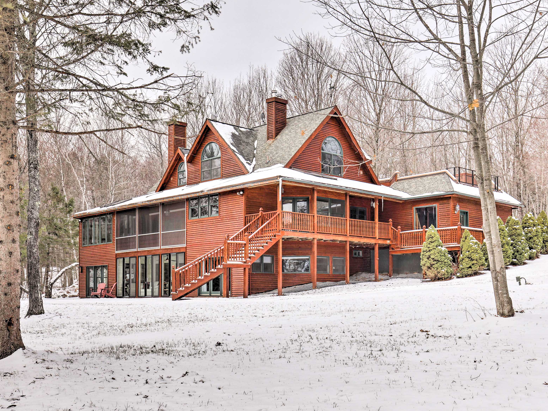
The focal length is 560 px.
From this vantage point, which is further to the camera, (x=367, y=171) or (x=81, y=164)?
(x=81, y=164)

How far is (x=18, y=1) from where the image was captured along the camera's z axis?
959 centimetres

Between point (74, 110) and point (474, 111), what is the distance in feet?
25.5

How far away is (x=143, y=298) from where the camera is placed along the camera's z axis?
2637 centimetres

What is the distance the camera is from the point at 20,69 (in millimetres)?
9670

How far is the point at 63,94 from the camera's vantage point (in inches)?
391

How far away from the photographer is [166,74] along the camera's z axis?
10359 millimetres

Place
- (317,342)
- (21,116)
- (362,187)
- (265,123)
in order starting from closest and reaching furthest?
(317,342)
(21,116)
(362,187)
(265,123)

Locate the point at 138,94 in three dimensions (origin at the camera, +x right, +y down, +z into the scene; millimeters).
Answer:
(-2418, -1977, 10095)

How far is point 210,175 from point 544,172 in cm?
2678

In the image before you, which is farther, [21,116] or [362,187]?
[362,187]

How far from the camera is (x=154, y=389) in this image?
7.21 metres

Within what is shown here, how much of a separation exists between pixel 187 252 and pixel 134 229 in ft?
16.1

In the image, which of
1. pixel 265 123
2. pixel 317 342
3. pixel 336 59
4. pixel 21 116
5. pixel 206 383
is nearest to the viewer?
pixel 206 383

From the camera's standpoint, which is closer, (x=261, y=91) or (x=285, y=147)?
(x=285, y=147)

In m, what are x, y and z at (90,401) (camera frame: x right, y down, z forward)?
(-2.20, 2.34, 6.74)

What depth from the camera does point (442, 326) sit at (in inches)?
430

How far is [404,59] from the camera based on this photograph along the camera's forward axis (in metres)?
34.9

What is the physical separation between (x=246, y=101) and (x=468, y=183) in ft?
71.1

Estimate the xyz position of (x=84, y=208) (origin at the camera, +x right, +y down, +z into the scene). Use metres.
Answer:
(-13.82, 0.20, 41.40)

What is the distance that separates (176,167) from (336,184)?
34.5ft

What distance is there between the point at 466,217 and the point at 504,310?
20705 millimetres

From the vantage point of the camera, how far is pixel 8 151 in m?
9.24
